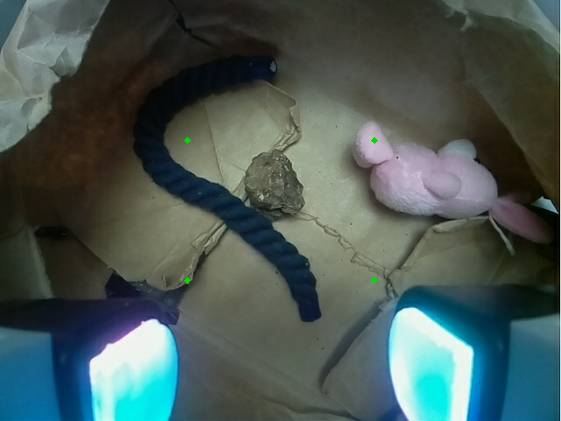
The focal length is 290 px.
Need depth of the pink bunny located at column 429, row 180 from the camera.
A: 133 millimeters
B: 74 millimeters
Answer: A: 133 millimeters
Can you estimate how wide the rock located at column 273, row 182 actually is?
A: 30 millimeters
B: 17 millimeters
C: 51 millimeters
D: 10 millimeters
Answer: A: 30 millimeters
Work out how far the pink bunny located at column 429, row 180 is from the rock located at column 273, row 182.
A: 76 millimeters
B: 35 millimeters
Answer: A: 76 millimeters
